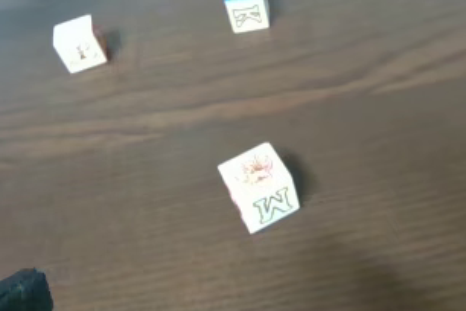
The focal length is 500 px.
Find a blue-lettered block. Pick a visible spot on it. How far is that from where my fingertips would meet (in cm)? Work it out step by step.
Where the fingertips would meet: at (283, 307), depth ≈ 9.5 cm
Blue-lettered block: at (247, 5), depth ≈ 37.2 cm
Ahead = object depth − fingertip depth = 37.2 − 9.5 = 27.7 cm
Right of the fingertips ≈ -2.8 cm
Down from the fingertips ≈ -12.6 cm
Distance = √(ahead² + right² + down²) = √(27.7² + (-2.8)² + (-12.6)²) = 30.6 cm
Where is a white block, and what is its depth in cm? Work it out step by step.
Location: (256, 179)
Opposite edges: (244, 153), (277, 220)
Span in the image = √((277 − 244)² + (220 − 153)²) = 75 px
True span ≈ 3.9 cm
Depth = focal length × true span ÷ span in the image = 500 × 3.9 ÷ 75 = 26.0 cm
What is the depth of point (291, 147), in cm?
30.0
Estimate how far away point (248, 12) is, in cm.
37.7
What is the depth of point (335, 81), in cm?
33.3
